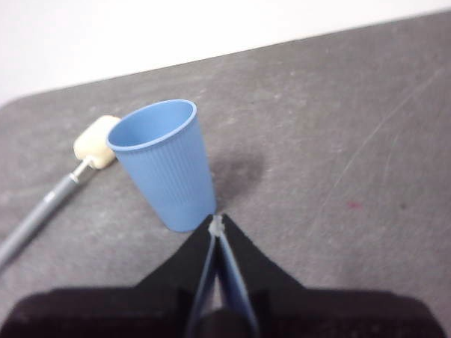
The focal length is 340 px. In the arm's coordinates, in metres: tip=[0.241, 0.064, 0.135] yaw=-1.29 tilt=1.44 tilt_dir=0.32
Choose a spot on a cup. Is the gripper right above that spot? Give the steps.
Cup: pixel (164, 161)
Spot straight below the gripper: below the image
Error right in the image: about -0.052 m
Error up in the image: about 0.127 m
Image right, in the arm's axes = (cos(yaw), sin(yaw)) = (cos(-1.29), sin(-1.29)) = (0.277, -0.961)
Image up, in the arm's axes = (-sin(yaw), cos(yaw)) = (0.961, 0.277)
Move = error right * image right + error up * image up = -0.052 * (0.277, -0.961) + 0.127 * (0.961, 0.277) = (0.108, 0.085) m
Target = tip + move = (0.241, 0.064) + (0.108, 0.085) = (0.349, 0.149) m
Distance to move = sqrt(0.108^2 + 0.085^2) = 0.137 m
Lined up (within 0.02 m)? 0.137 >= 0.02, so no
